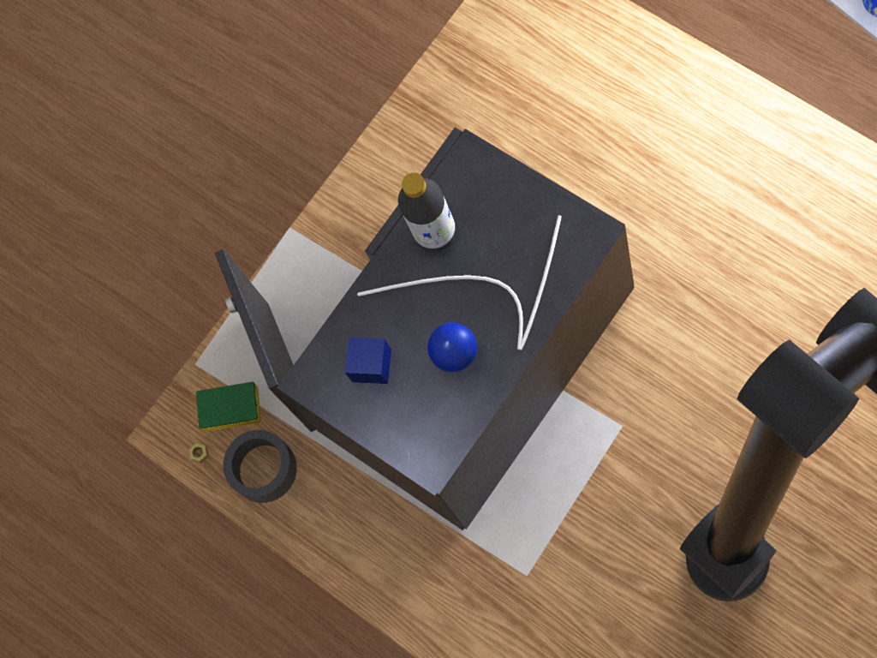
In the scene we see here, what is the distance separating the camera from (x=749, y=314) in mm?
2547

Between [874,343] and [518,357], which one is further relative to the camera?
[518,357]

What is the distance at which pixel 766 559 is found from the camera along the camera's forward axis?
2.330 metres

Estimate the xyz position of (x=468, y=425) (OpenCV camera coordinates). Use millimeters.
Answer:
(40, 130, 2293)

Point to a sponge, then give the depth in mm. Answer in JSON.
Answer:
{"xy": [228, 406], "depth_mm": 2605}

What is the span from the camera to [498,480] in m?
2.517

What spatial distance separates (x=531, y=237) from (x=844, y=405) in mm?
645

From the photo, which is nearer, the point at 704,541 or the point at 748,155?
the point at 704,541

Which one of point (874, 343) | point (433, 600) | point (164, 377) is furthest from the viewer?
point (164, 377)

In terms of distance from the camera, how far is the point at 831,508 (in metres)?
2.445

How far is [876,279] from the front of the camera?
253.2cm

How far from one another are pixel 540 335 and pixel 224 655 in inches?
45.57

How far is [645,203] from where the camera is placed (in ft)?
8.609

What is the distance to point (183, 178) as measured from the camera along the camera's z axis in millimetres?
3449

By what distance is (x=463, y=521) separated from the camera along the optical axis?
2.476 meters

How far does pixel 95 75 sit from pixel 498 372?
158.9 cm

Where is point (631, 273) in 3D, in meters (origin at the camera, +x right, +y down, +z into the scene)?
(0.286, -0.082, 2.520)

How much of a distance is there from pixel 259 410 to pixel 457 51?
0.663m
